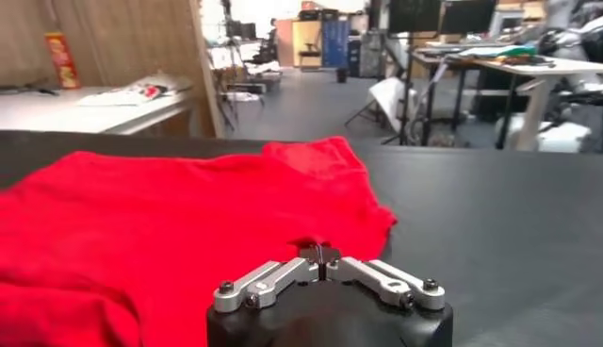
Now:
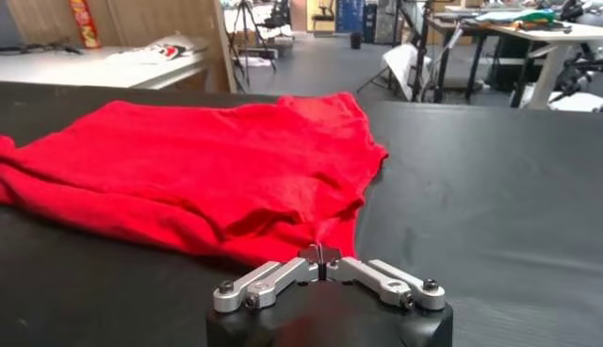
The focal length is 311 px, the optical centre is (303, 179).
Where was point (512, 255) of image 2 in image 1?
out of view
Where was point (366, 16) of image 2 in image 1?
[350, 51]
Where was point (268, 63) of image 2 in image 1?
[256, 98]
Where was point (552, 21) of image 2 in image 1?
[534, 56]
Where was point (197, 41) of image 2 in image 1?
[180, 81]
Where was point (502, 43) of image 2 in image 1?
[484, 76]
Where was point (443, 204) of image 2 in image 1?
[474, 292]
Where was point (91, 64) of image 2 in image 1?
[64, 106]
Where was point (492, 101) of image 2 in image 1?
[478, 130]
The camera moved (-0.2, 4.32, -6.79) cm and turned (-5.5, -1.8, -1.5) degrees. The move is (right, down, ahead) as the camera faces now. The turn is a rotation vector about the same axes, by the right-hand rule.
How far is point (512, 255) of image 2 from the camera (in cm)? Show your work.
Match in image 1: out of view, so can't triangulate
Depth ≈ 25.2 cm
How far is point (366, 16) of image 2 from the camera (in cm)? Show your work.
Match in image 1: (350, 51)
Lens distortion: small
Without the rotation = (350, 51) rotated by (5.5, 1.8, 1.5) degrees = (366, 15)
Shift in y = 15 − 16 = -1 px, too small to triangulate
Depth ≈ 582.0 cm
